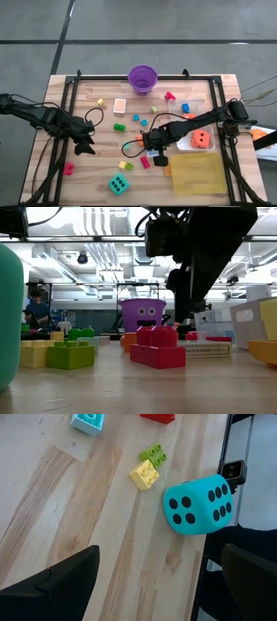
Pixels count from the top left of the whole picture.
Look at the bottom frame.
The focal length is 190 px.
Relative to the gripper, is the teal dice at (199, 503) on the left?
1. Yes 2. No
2. No
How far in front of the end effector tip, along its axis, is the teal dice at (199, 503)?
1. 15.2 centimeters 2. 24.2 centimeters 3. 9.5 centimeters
1. 15.2 centimeters
